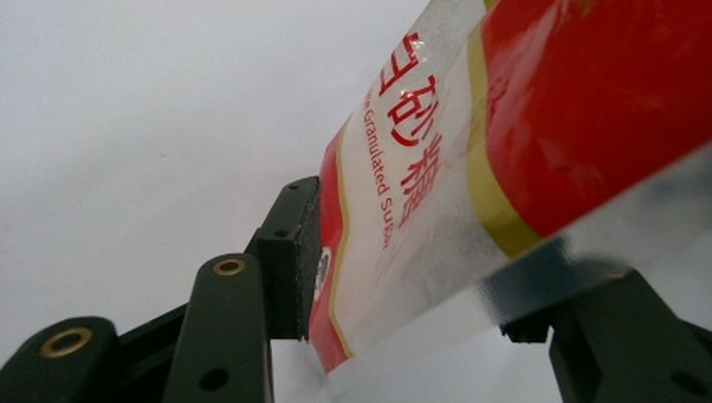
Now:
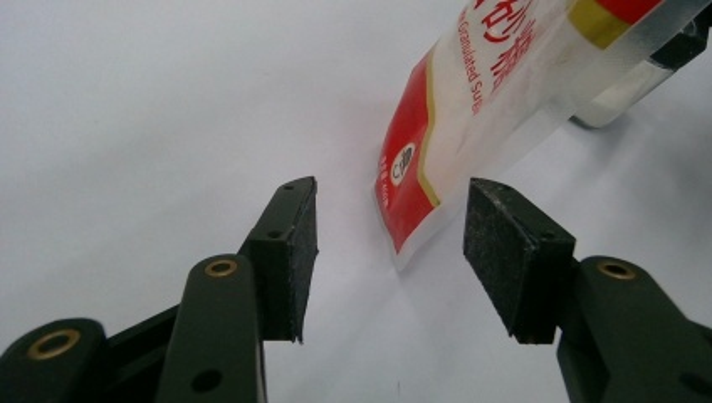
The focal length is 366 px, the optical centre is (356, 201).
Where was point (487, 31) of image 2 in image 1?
[395, 127]
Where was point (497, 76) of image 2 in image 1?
[408, 197]
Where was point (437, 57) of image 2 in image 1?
[346, 147]
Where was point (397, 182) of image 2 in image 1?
[316, 296]
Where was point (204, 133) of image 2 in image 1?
[81, 249]
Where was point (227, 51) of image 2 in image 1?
[115, 129]
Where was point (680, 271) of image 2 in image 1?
hidden
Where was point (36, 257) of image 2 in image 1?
out of view
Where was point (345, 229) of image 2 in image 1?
hidden
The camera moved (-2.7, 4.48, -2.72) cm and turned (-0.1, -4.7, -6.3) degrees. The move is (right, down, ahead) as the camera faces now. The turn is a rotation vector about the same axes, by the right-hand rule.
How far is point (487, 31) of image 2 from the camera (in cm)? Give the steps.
Same point in image 1: (395, 127)
Lens distortion: small
Corrected for the turn = (395, 127) rotated by (0.1, 4.7, 6.3) degrees = (434, 132)
Parallax in y = 132 − 31 = 101 px
Pixels from centre = 132 − 201 = -69 px
Depth = (focal length × move down − pixels from centre × move ahead) ÷ parallax = (366 × 4.48 − (-69) × (-2.72)) ÷ 101 = (1639.68 − 187.68) ÷ 101 = 1452 ÷ 101 = 14.4 cm
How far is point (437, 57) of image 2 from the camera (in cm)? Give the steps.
Same point in image 1: (346, 147)
Lens distortion: small
Corrected for the turn = (346, 147) rotated by (0.1, 4.7, 6.3) degrees = (382, 147)
Parallax in y = 147 − 57 = 90 px
Pixels from centre = 147 − 201 = -54 px
Depth = (focal length × move down − pixels from centre × move ahead) ÷ parallax = (366 × 4.48 − (-54) × (-2.72)) ÷ 90 = (1639.68 − 146.88) ÷ 90 = 1492.8 ÷ 90 = 16.6 cm
